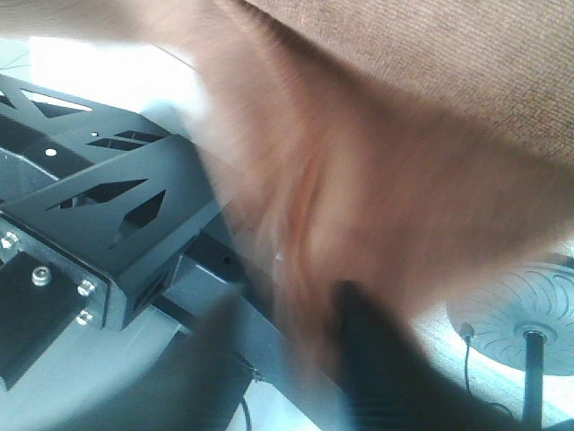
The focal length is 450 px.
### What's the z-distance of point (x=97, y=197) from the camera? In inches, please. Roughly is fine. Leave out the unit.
12

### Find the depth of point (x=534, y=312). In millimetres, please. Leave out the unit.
988

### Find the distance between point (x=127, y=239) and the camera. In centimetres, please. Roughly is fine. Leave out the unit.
28

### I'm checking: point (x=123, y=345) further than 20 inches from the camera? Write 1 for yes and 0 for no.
0

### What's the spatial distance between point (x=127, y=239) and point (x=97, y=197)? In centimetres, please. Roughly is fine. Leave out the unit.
5

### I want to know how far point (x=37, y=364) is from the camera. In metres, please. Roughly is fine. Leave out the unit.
0.31

